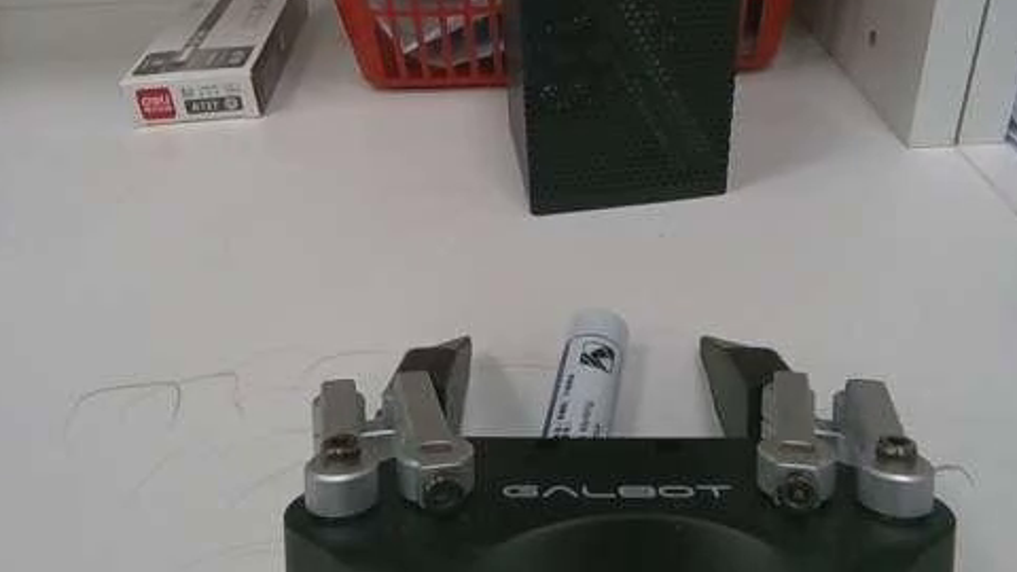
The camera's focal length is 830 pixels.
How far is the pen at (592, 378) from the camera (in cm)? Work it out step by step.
True size ≈ 1.6 cm
Edges: (557, 369), (618, 385)
Size in pixels = √((618 - 557)² + (385 - 369)²) = 63 px
Depth = focal length · true size / size in pixels = 830 · 1.6 / 63 = 21.1 cm
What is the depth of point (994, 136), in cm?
32.1
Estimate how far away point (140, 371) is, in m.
0.23
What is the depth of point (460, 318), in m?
0.25
